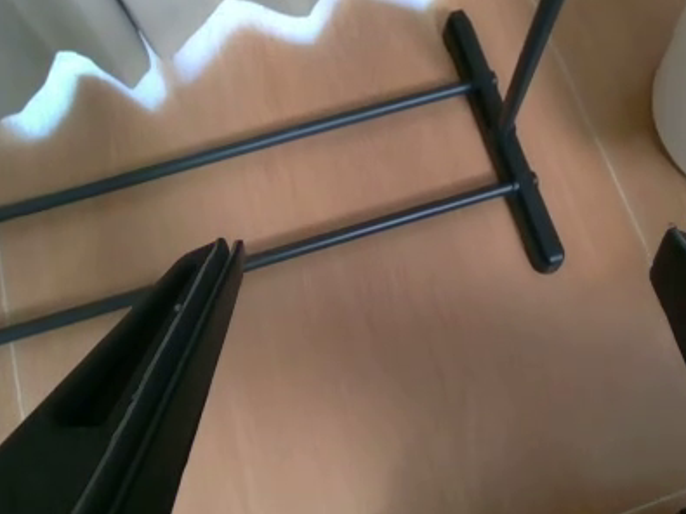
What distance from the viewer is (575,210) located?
766 millimetres

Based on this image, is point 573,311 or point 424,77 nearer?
point 573,311

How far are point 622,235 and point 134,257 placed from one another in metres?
0.67

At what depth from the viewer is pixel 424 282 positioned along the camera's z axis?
756mm

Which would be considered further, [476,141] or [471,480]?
[476,141]

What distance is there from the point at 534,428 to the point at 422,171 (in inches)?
14.88

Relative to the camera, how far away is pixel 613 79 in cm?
82.4

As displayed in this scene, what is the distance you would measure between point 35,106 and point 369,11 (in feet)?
1.68

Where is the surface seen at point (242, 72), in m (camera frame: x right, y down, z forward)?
(-0.146, -0.275, 0.877)

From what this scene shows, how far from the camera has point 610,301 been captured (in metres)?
0.72

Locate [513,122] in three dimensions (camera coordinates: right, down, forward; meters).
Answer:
(0.228, -0.180, 0.745)

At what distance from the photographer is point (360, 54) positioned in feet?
2.86

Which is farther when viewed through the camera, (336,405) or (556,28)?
(556,28)

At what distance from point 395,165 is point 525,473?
17.51 inches

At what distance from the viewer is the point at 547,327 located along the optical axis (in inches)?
28.45

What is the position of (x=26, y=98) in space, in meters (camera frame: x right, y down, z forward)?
(-0.439, -0.222, 0.857)

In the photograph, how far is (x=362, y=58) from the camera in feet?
2.85

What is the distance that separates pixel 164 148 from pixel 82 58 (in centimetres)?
18.9

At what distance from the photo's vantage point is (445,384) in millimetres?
713

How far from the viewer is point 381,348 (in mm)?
735

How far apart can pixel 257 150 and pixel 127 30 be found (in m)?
0.22
